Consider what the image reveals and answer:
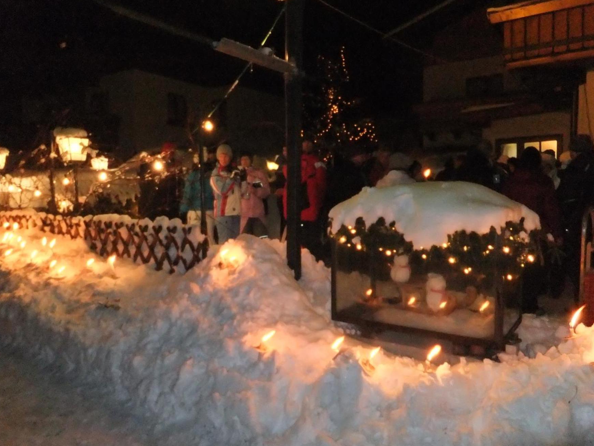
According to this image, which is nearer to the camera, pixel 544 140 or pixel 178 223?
pixel 178 223

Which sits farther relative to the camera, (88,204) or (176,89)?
(176,89)

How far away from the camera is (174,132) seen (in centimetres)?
2530

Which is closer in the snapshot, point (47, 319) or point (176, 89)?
point (47, 319)

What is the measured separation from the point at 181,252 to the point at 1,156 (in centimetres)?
950

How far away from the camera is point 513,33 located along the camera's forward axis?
28.2 feet

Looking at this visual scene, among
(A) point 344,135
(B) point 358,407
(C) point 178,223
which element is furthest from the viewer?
(A) point 344,135

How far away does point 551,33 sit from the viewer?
27.0 ft

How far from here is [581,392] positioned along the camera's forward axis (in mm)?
3691

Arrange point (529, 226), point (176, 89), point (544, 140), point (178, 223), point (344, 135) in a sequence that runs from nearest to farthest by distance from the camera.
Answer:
point (529, 226) → point (178, 223) → point (344, 135) → point (544, 140) → point (176, 89)

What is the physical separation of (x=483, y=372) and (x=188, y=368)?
8.44 ft

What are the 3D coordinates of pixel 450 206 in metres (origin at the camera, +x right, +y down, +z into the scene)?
(1.37, -0.14, 4.75)

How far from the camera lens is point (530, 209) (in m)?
5.76

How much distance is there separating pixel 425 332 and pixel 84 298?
441 centimetres

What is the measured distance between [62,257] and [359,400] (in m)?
6.15

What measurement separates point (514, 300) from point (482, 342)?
0.77 m

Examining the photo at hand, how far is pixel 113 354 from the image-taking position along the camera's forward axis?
18.2 ft

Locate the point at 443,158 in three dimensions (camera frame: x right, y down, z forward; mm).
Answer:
(3544, -1546, 12882)

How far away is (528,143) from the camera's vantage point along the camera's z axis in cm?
1457

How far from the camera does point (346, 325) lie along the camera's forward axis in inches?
232

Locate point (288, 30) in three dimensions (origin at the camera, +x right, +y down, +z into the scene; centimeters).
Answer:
(-11, -238, 657)

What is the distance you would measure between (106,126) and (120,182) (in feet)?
38.7

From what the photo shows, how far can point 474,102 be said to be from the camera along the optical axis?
14.8m
